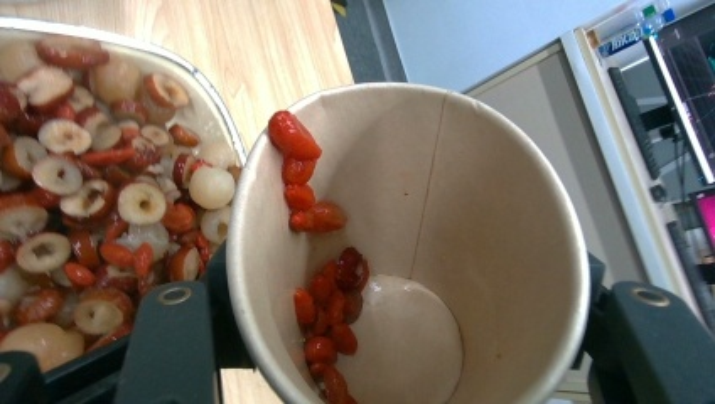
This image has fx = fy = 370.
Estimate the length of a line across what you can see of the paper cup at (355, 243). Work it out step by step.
Physical size ≈ 7.1 cm
Endpoints: (228, 243), (584, 243)
Apparent size = 584 - 228 = 356 px
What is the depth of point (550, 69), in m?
1.25
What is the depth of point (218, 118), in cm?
19.6
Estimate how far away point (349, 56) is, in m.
1.53
